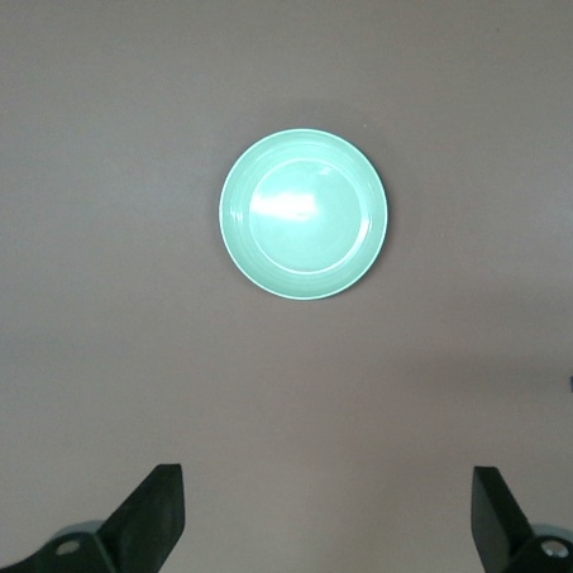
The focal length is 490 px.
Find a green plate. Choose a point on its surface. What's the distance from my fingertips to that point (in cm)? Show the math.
Where the fingertips would meet: pixel (327, 494), depth: about 16.4 cm
Green plate: pixel (301, 201), depth: about 59.8 cm
Forward = object depth - fingertip depth = 59.8 - 16.4 = 43.4 cm
Right of the fingertips: about -5.9 cm
Down from the fingertips: about -19.3 cm
Total distance = sqrt(forward^2 + right^2 + down^2) = sqrt(43.4^2 + (-5.9)^2 + (-19.3)^2) = 47.9 cm
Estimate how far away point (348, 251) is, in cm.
60.3
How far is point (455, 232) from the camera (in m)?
0.602
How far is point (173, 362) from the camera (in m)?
0.633
